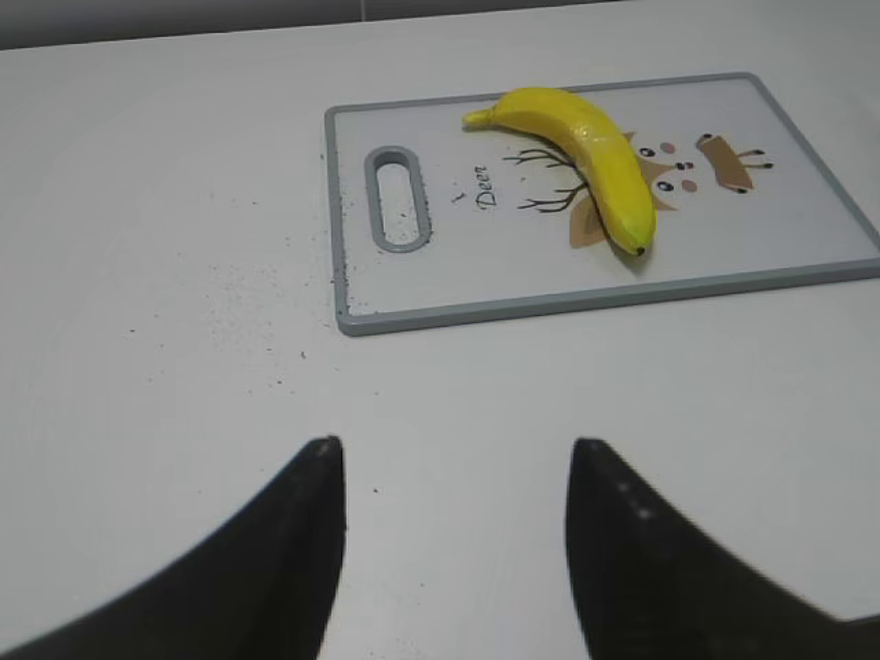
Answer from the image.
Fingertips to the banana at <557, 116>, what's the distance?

41.1 cm

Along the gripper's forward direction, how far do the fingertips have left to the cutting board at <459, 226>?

35.3 cm

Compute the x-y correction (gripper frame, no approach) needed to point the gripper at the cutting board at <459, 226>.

0.7 cm right, 3.5 cm down

